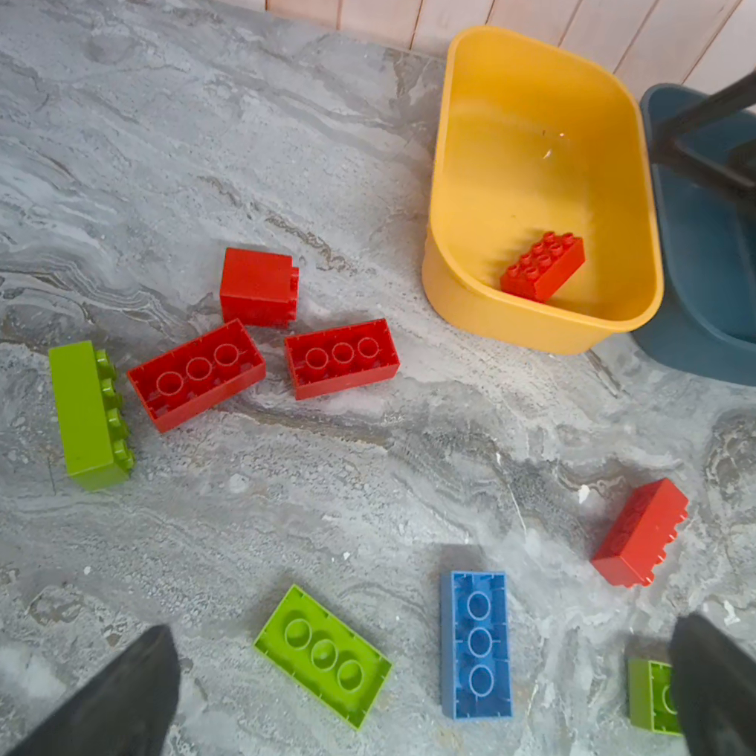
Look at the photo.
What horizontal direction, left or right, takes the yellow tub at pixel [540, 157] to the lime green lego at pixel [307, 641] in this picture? left
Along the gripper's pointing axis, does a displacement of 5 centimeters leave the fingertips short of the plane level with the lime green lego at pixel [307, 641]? Yes
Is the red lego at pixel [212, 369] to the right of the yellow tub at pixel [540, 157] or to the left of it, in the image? left
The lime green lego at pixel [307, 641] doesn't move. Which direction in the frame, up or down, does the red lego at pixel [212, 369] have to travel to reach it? down
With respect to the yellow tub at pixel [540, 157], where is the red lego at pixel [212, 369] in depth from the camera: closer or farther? closer
